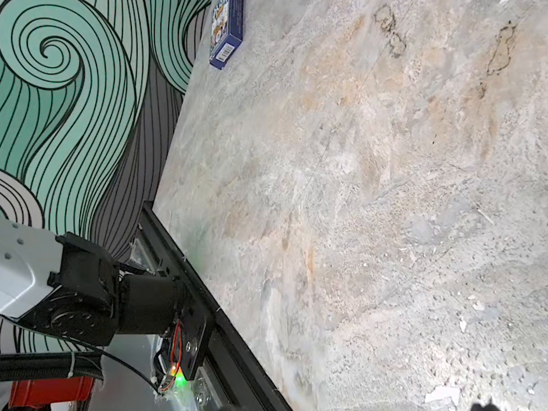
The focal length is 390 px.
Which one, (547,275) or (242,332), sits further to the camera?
(242,332)

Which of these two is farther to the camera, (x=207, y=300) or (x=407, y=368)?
(x=207, y=300)

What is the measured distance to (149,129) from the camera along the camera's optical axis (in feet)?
2.425

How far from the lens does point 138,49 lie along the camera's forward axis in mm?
699

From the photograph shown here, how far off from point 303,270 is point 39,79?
55.4 cm

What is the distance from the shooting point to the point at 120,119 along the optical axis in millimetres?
717

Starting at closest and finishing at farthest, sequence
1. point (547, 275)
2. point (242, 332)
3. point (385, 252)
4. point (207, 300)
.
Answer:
point (547, 275)
point (385, 252)
point (242, 332)
point (207, 300)

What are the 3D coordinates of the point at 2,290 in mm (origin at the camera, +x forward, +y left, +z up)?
(378, 220, -66)

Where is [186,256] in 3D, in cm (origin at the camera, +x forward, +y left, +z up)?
(51.5, 10.2, -5.8)

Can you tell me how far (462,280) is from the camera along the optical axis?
0.186m

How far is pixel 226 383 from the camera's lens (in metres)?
0.378

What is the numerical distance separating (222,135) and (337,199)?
248 millimetres

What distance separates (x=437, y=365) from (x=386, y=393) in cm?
4.0

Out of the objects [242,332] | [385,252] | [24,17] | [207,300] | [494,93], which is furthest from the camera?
[24,17]

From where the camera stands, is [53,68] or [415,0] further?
[53,68]

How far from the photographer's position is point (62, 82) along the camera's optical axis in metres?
0.671

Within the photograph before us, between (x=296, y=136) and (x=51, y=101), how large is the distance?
1.603 feet

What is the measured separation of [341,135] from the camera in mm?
292

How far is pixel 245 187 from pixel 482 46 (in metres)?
0.262

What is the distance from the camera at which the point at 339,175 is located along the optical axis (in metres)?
0.285

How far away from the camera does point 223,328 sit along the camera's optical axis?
39.8cm

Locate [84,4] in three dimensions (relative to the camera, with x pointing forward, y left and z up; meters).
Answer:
(0.653, 0.275, 0.282)

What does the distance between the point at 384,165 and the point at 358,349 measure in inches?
4.36
